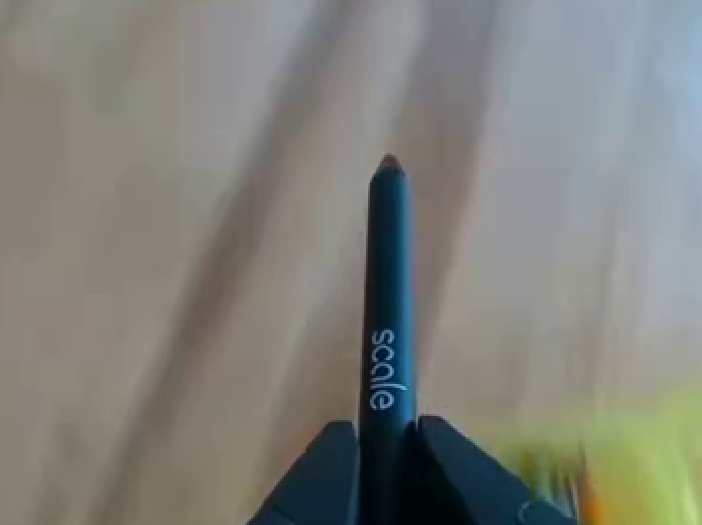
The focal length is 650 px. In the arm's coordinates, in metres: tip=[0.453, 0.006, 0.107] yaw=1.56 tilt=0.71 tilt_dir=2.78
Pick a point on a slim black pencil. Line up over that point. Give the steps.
Slim black pencil: at (388, 335)
Going straight down, the gripper lands at: (256, 487)
Offset right in the image ≈ -0.001 m
Offset up in the image ≈ 0.017 m
Image right, in the arm's axes = (cos(yaw), sin(yaw)) = (cos(1.56), sin(1.56)) = (0.011, 1.000)
Image up, in the arm's axes = (-sin(yaw), cos(yaw)) = (-1.000, 0.011)
Move = offset right · image right + offset up · image up = -0.001 · (0.011, 1.000) + 0.017 · (-1.000, 0.011) = (-0.017, -0.001) m
Goal = tip + move = (0.453, 0.006) + (-0.017, -0.001) = (0.436, 0.005) m
Distance to move = √((-0.017)² + (-0.001)²) = 0.017 m
Already lined up (within 0.02 m)? 0.017 < 0.02, so yes
